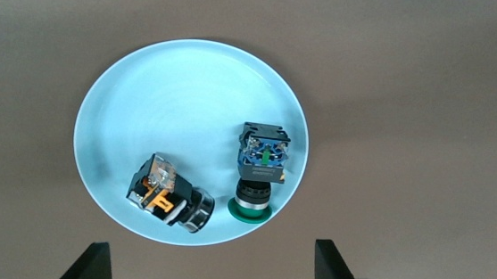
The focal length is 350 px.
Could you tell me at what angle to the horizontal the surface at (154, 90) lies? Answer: Around 3°
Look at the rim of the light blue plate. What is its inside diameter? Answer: Around 17.7 cm
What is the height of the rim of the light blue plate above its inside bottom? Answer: Around 1.8 cm
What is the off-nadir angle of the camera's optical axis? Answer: Around 27°
